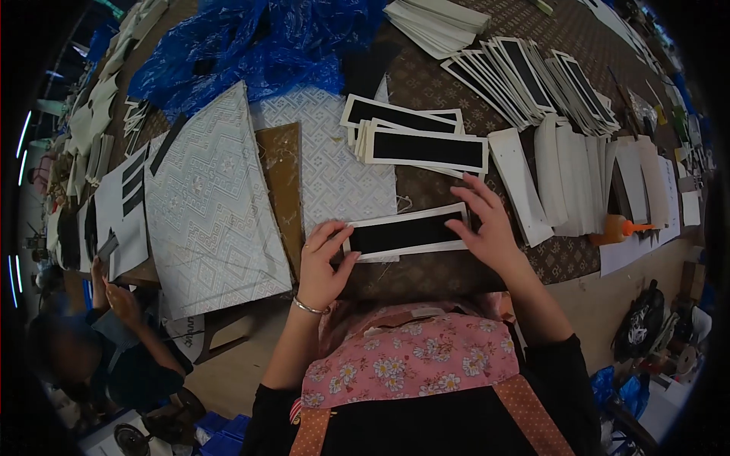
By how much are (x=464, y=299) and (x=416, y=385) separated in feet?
0.860

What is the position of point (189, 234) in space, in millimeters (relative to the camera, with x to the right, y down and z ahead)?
(-384, 4, 396)

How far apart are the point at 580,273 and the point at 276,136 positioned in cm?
69.8

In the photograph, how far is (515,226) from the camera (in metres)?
0.362

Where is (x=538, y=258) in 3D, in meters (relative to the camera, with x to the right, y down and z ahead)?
(0.325, 0.051, 0.357)

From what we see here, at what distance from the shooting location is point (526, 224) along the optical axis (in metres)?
0.344

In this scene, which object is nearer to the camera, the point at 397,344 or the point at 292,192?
the point at 397,344

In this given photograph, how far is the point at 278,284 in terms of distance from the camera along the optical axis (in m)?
0.376

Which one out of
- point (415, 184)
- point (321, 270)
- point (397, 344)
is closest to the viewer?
point (397, 344)

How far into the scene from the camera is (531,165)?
1.168 ft

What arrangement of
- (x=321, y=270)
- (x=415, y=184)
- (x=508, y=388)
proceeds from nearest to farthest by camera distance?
1. (x=508, y=388)
2. (x=321, y=270)
3. (x=415, y=184)

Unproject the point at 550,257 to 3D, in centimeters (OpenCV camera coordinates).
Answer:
(36.1, 5.1, 35.7)

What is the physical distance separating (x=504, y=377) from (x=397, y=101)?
442mm

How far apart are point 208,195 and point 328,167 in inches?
10.12

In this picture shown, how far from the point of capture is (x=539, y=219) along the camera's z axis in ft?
1.128

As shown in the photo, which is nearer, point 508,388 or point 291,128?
point 508,388

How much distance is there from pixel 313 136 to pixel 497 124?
349 millimetres

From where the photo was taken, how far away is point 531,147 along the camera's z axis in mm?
359

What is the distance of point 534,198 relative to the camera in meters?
0.346

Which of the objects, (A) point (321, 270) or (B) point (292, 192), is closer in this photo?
(A) point (321, 270)

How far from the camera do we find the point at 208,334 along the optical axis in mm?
745

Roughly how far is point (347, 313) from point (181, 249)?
39.7cm

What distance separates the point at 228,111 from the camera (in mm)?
380
